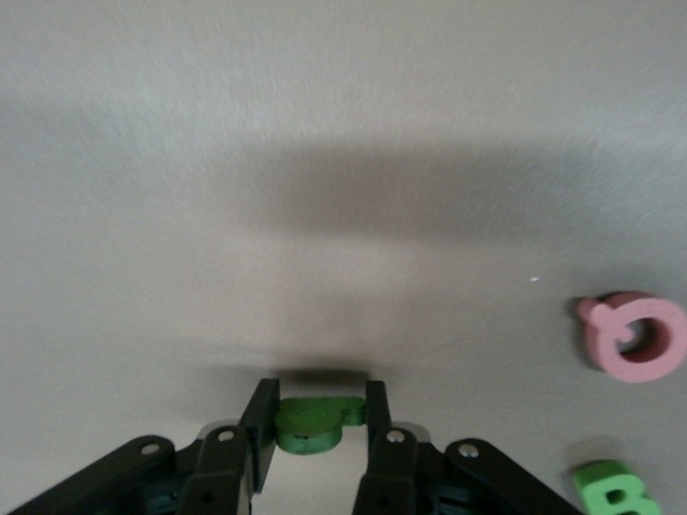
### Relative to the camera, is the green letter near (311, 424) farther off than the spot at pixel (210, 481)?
Yep

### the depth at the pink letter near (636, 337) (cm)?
15.4

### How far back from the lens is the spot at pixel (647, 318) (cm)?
15.1

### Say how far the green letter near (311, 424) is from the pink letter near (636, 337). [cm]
12.4

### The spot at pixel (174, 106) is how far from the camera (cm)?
13.9

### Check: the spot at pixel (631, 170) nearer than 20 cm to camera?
Yep

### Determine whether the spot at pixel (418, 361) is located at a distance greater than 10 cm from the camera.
Yep

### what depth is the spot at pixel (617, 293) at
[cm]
15.0

